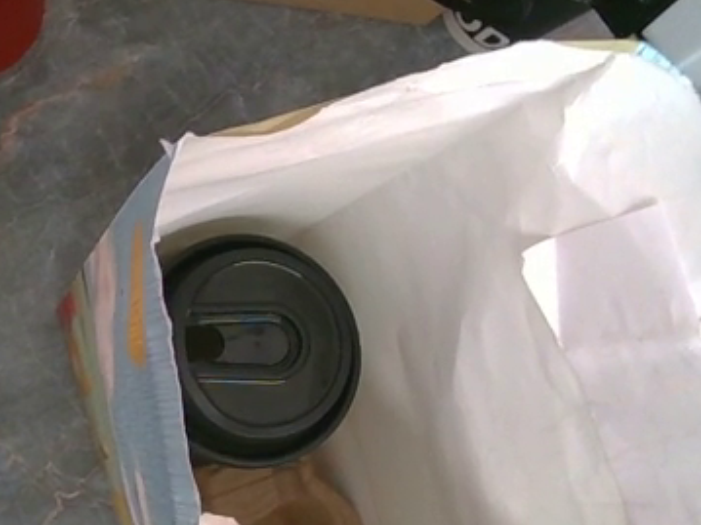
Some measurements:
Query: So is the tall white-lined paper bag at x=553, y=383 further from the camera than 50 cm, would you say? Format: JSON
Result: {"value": false}
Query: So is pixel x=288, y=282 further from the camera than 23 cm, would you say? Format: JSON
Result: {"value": true}
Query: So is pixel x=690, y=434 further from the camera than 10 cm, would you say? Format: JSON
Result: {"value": true}
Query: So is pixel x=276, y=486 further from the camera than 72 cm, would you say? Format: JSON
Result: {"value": false}
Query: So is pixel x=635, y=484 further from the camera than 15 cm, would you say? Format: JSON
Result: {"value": true}
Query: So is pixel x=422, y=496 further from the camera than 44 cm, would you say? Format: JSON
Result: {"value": false}
